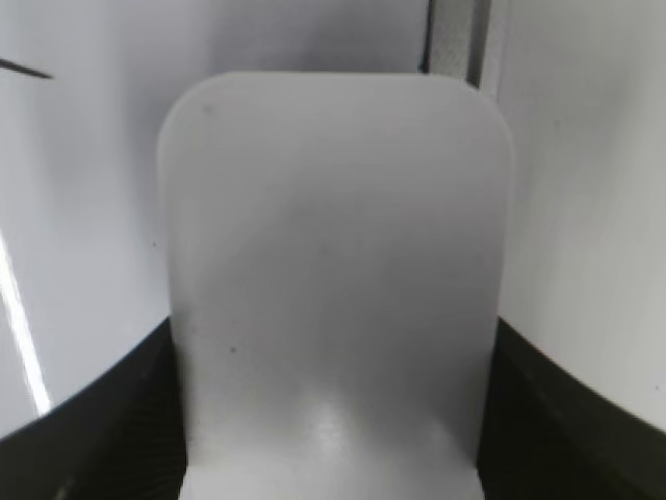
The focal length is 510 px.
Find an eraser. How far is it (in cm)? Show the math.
Pixel: (333, 272)
Endpoints: (170, 286), (498, 286)
Apparent span = 498 - 170 = 328 px
Actual span ≈ 5.9 cm
Distance from the camera = focal length × actual span / apparent span = 510 × 5.9 / 328 = 9.2 cm
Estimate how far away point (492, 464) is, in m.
0.10
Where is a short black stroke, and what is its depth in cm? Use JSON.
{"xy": [26, 70], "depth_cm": 13.2}
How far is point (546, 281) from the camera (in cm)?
16.4
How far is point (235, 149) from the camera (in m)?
0.09
